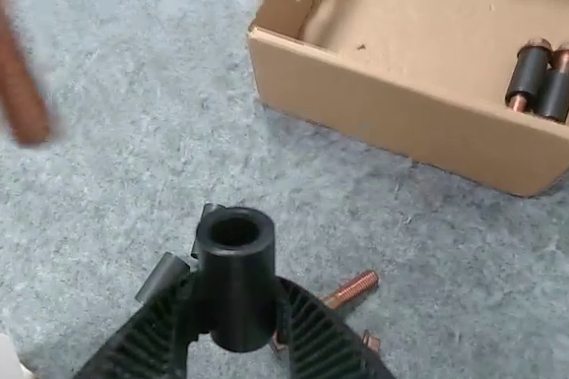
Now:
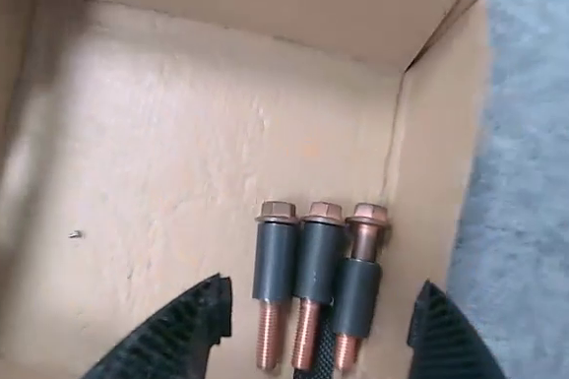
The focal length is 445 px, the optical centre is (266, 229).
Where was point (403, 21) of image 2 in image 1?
out of view
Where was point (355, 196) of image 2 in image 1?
[558, 47]
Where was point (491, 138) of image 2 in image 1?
out of view
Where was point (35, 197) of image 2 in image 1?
[335, 22]
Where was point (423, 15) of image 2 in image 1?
out of view
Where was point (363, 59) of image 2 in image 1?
out of view
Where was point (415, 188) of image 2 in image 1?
out of view
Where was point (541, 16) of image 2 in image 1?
out of view
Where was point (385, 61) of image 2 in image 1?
out of view
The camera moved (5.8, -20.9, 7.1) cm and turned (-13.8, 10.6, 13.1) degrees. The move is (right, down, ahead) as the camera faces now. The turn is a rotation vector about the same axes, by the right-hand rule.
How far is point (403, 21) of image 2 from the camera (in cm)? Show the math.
Same point in image 1: out of view, so can't triangulate
Depth by eye ≈ 17.9 cm
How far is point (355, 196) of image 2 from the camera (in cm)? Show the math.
Same point in image 1: (558, 47)
Lens distortion: small
Without the rotation = (558, 47) rotated by (13.8, -10.6, -13.1) degrees = (424, -128)
Shift in y = -128 - 196 = -324 px
Pixels from centre = -128 - 229 = -357 px
Depth = (focal length × move down - pixels from centre × move ahead) / shift = (445 × (-20.9) - (-357) × 7.1) / (-324) = (-9300.5 - (-2534.7)) / (-324) = -6765.8 / (-324) = 20.9 cm
